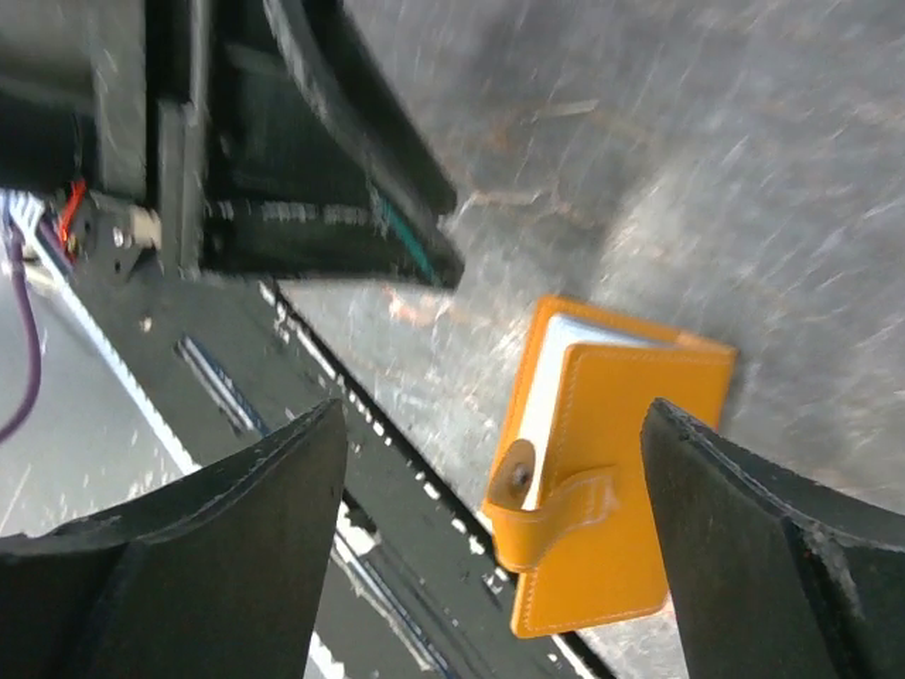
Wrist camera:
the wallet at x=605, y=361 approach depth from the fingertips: 0.04 m
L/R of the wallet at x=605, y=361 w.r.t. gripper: right
